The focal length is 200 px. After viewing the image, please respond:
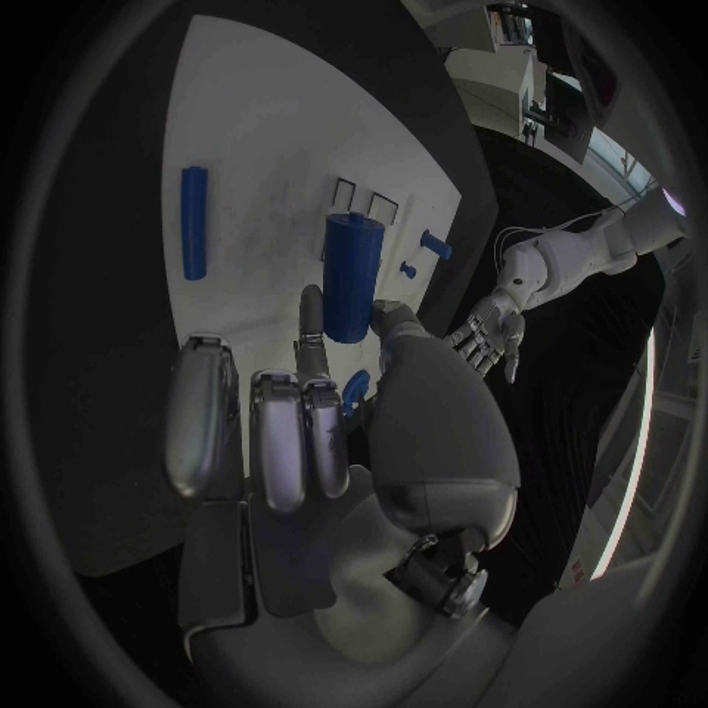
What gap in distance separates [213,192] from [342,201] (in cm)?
9.4

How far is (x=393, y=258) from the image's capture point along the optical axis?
0.230m

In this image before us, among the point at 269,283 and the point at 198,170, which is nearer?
the point at 198,170

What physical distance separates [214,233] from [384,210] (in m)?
0.138

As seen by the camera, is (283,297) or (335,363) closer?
(283,297)

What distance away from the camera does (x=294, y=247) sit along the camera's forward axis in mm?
144

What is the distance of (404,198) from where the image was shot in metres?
0.194

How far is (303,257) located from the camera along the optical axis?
154mm

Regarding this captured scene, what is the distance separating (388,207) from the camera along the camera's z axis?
0.163 m

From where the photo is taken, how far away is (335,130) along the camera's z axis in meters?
0.111

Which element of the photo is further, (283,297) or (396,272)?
(396,272)

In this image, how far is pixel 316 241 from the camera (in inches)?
6.05

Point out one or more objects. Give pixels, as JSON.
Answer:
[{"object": "cylinder", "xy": [348, 279]}]

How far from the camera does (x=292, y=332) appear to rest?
17.4cm

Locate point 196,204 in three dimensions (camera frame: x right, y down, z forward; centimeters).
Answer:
(-7.8, -6.1, 7.3)

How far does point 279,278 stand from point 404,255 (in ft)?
0.545

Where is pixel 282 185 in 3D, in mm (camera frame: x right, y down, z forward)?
(-45, -90, 111)

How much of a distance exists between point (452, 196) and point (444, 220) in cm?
3.5
